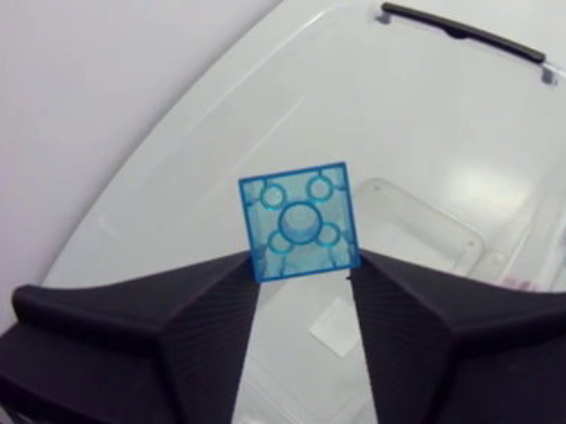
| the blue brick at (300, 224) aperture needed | 1.3 in |
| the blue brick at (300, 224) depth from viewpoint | 3.9 in |
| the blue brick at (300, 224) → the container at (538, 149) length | 12.6 in |
